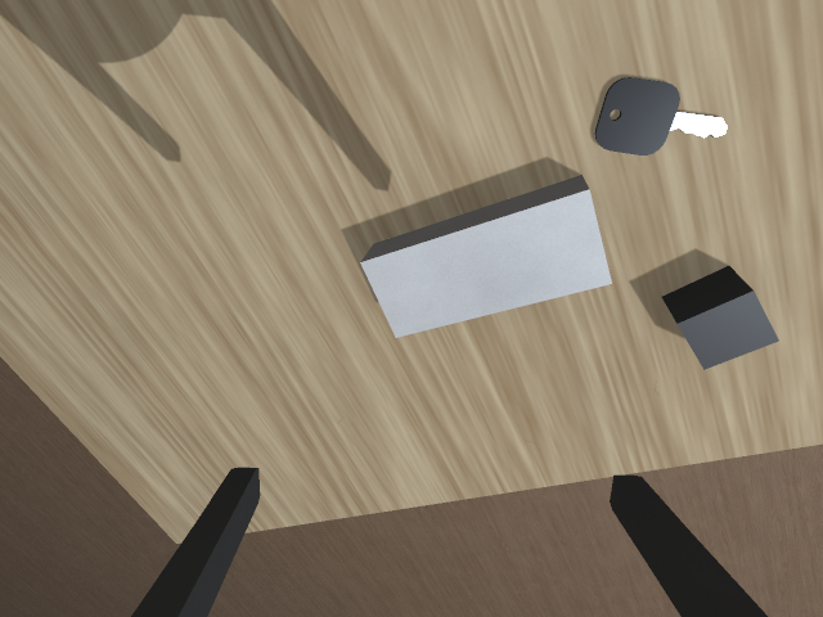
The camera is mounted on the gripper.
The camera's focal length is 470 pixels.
**How far does the block at 720,318 sit from the gripper fingertips?**
About 14 centimeters straight-line.

**how do i move the hand so it points straight at pixel 242,260, left/right and up/down**
Jog 9 centimeters left and 3 centimeters up.

**Compute the depth of the key in camera coordinates.**
I'd estimate 17 centimeters.

**Which is in closer range of the fingertips, pixel 324,14 or the block at 490,260?**
Looks like the block at 490,260.

